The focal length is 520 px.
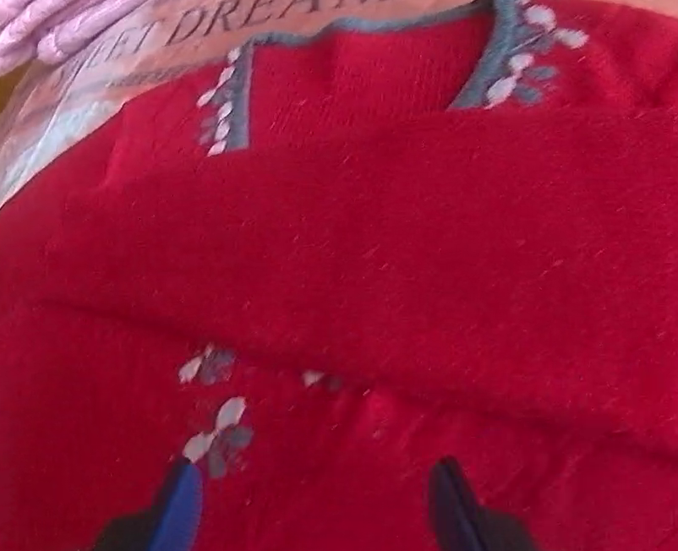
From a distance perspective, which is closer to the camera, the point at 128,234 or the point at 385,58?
the point at 385,58

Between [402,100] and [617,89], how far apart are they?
91 mm

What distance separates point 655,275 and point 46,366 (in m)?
0.285

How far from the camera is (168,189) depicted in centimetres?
26.2

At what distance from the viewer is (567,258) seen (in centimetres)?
14.3

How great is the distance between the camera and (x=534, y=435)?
0.434 feet

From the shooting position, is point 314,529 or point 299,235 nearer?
point 314,529

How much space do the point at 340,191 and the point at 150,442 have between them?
126 millimetres

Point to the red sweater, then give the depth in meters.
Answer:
(440, 263), 0.162 meters

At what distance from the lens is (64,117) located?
1.322ft

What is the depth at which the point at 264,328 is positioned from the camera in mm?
184

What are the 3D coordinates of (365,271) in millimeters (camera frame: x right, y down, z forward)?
(9, -1, 173)

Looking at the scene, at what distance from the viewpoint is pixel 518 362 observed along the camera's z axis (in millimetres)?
138

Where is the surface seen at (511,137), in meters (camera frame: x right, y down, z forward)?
(0.060, -0.049, 0.170)

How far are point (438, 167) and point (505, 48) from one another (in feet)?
0.226

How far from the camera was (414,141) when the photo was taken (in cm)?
18.9

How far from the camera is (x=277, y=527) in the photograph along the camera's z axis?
0.505 ft

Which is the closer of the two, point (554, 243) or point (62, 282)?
point (554, 243)
